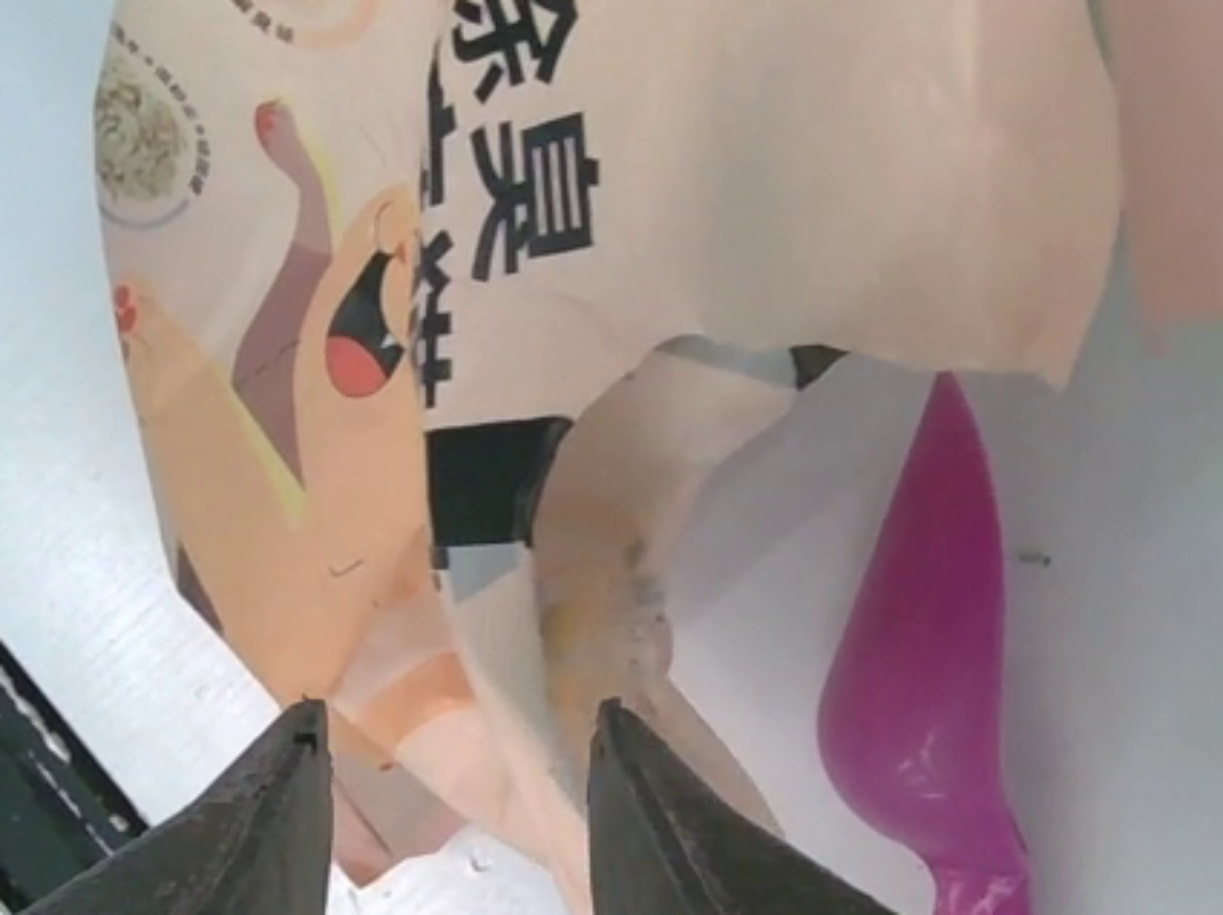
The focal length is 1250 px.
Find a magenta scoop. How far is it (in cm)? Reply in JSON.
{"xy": [916, 677], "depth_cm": 29.0}
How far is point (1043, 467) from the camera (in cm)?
32.8
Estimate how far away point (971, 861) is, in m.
0.298
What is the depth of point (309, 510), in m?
0.287
